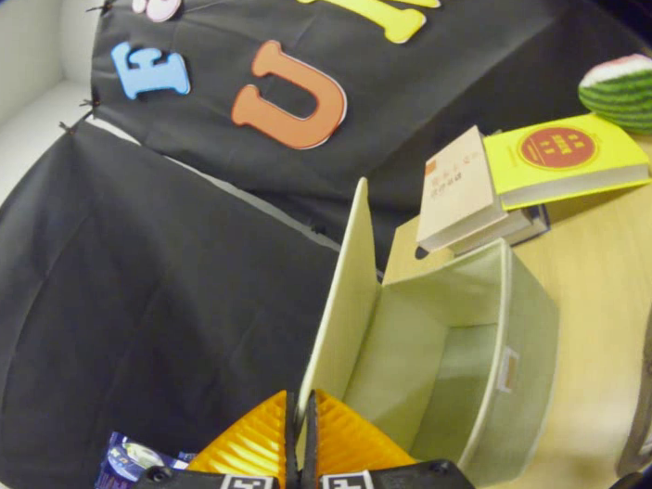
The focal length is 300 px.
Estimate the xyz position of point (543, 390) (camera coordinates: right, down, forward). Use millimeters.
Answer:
(238, 165, 224)

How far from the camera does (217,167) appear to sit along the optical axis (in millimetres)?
982

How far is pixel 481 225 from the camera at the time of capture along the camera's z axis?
1.403ft

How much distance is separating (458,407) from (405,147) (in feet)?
2.106

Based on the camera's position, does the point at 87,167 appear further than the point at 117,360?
Yes

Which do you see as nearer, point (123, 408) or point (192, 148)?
point (123, 408)

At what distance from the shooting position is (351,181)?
0.859 m

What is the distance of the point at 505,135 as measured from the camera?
453mm

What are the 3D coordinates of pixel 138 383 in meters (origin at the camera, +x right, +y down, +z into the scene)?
(-0.572, 0.480, 0.710)

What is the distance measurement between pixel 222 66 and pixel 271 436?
0.862 meters

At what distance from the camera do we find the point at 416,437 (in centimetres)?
33.4

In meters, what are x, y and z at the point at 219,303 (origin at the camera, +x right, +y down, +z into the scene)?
(-0.335, 0.211, 0.897)

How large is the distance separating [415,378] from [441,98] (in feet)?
2.013

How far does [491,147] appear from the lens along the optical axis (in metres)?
0.467

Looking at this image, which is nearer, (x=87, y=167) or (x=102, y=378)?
(x=102, y=378)

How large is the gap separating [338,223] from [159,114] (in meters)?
0.766

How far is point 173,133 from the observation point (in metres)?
0.890

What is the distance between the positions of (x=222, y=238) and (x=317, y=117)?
0.529m

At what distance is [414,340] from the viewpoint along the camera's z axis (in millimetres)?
392

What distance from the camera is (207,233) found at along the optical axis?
941 mm

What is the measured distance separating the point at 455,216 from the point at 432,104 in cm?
32.7
